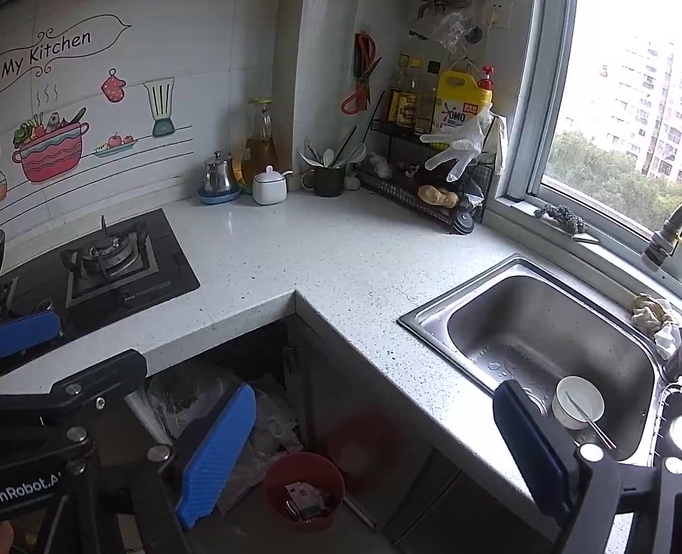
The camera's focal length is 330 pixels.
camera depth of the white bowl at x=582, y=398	501 millimeters
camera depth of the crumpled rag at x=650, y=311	453 millimeters
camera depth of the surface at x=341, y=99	849 millimeters
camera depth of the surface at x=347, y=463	706 millimeters
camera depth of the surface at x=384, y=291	555 millimeters
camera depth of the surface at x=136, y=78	615 millimeters
